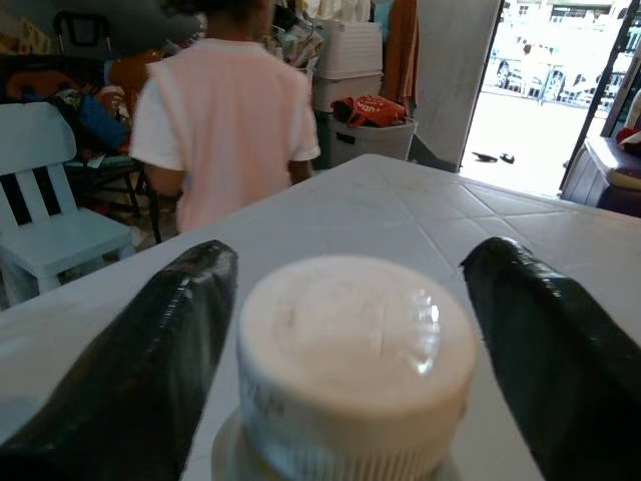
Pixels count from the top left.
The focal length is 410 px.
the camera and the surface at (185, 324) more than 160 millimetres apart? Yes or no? no
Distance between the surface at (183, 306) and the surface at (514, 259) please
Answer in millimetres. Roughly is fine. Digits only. 67
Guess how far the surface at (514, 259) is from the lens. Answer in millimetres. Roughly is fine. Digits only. 85
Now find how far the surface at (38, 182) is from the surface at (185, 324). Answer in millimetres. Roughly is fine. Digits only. 1443
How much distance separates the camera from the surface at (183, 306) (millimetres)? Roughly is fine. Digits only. 70
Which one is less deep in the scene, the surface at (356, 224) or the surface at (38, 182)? surface at (356, 224)
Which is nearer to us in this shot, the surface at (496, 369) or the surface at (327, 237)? surface at (496, 369)
